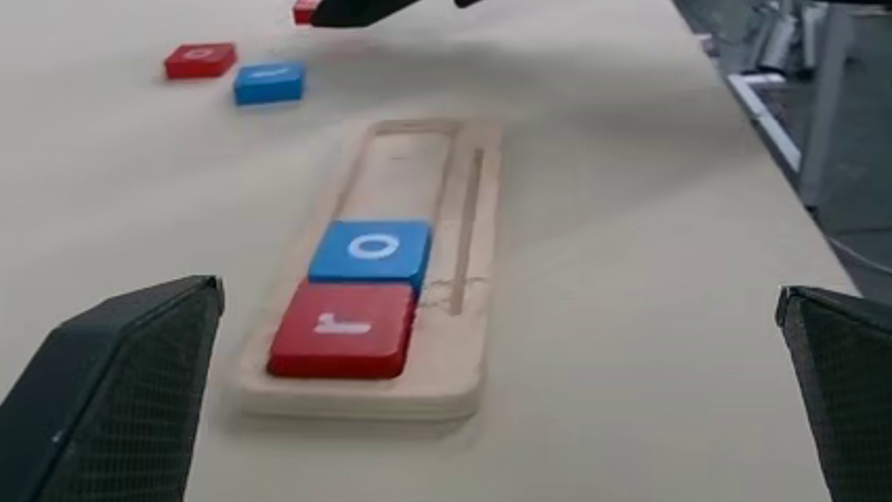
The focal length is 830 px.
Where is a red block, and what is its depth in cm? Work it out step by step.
Location: (343, 332)
Edges: (280, 329), (411, 332)
Size in the image = √((411 - 280)² + (332 - 329)²) = 131 px
True size ≈ 3.1 cm
Distance = focal length × true size / size in the image = 830 × 3.1 / 131 = 19.6 cm
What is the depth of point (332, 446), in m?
0.176
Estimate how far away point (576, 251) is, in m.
0.237
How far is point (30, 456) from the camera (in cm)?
6.1
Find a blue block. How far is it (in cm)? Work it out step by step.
Location: (389, 248)
Edges: (320, 247), (427, 257)
Size in the image = √((427 - 320)² + (257 - 247)²) = 107 px
True size ≈ 3.0 cm
Distance = focal length × true size / size in the image = 830 × 3.0 / 107 = 23.3 cm
